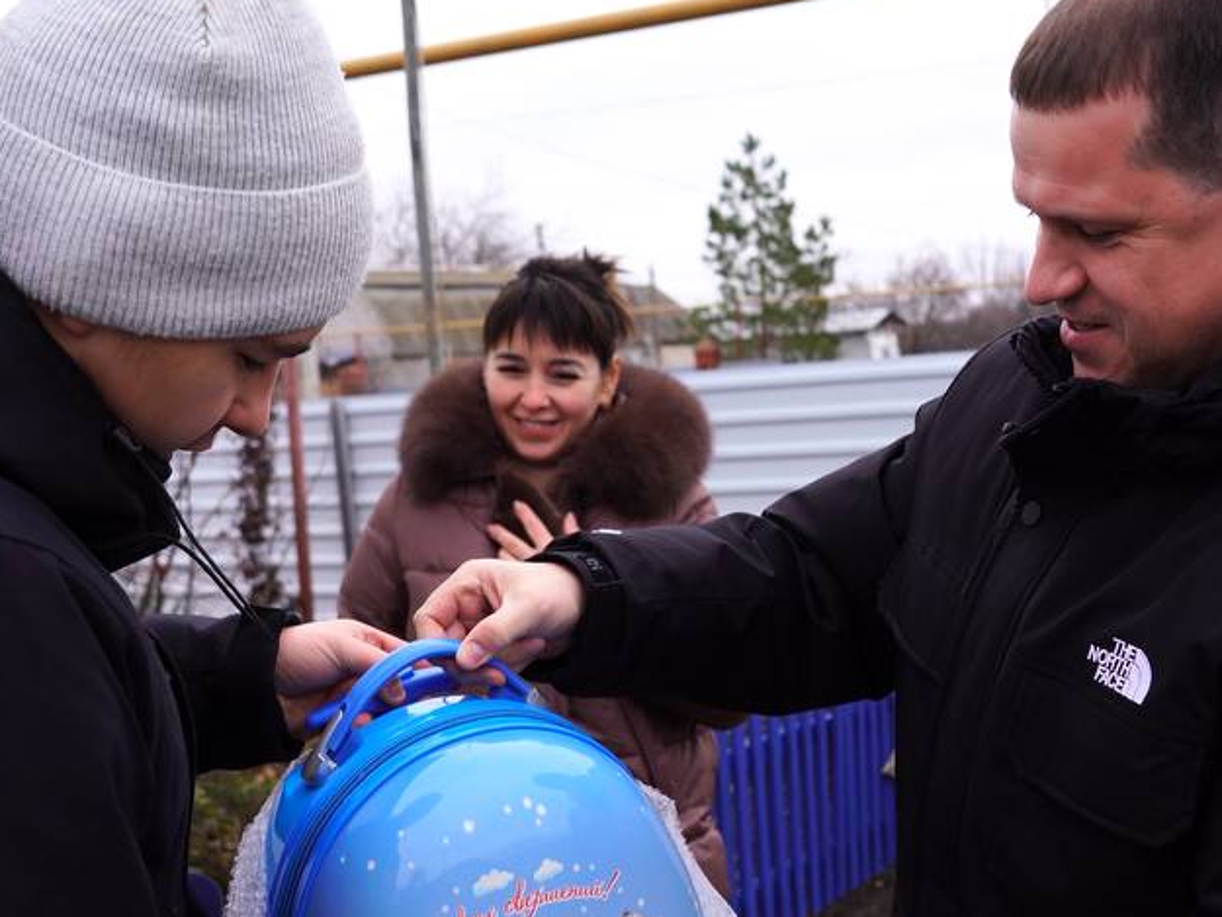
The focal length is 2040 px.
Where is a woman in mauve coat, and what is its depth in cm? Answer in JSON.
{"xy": [544, 487], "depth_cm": 220.2}
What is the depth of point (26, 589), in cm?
80.5
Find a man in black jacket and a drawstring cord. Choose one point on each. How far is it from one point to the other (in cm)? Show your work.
Man in black jacket: pixel (1160, 655), depth: about 105.7 cm
Drawstring cord: pixel (194, 544), depth: about 112.0 cm
Difference in the image plane: about 51.7 cm
Depth difference = 112.0 - 105.7 = 6.3 cm
Straight-line distance = sqrt(difference in the image plane^2 + depth difference^2) = sqrt(51.7^2 + 6.3^2) = 52.1 cm
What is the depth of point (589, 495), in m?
2.133
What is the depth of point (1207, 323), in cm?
111.5
